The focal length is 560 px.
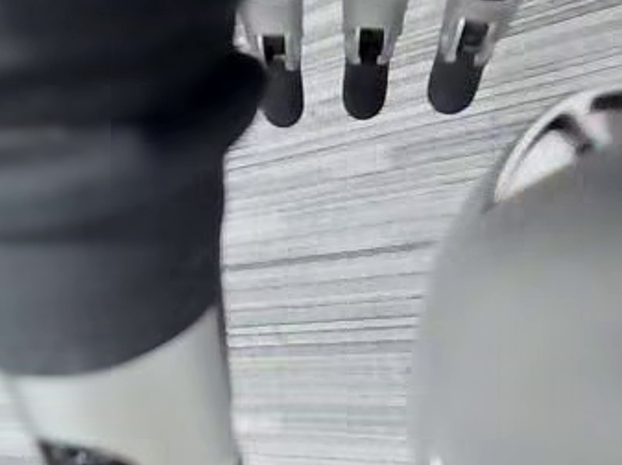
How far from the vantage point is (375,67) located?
163 millimetres

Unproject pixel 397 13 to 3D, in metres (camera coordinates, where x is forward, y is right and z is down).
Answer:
(0.142, 0.023, -0.058)

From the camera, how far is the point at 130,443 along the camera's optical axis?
0.078m

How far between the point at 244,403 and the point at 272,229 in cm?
19.7

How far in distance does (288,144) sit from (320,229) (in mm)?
105

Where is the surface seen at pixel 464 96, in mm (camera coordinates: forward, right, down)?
(159, 45, -40)

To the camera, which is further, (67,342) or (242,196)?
(242,196)

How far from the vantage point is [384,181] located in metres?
0.559

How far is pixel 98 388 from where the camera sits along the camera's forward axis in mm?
73

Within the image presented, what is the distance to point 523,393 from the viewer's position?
0.140 meters

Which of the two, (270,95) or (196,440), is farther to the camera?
(270,95)

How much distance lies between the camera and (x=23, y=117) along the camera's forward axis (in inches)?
2.29

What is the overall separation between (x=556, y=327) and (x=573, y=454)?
0.094 ft

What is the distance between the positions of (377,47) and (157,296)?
0.109 meters

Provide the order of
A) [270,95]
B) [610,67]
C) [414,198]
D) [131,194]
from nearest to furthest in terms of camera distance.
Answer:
[131,194] < [270,95] < [610,67] < [414,198]

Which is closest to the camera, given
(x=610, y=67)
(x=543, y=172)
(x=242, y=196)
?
(x=543, y=172)

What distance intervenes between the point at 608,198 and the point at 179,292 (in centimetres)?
11.3

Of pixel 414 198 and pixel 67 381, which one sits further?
pixel 414 198

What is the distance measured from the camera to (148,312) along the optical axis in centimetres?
7.2

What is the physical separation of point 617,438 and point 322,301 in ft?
1.559

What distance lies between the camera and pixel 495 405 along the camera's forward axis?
0.144m

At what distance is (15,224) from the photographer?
0.062m

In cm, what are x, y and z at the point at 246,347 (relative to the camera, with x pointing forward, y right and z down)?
(64.4, -7.3, 13.0)
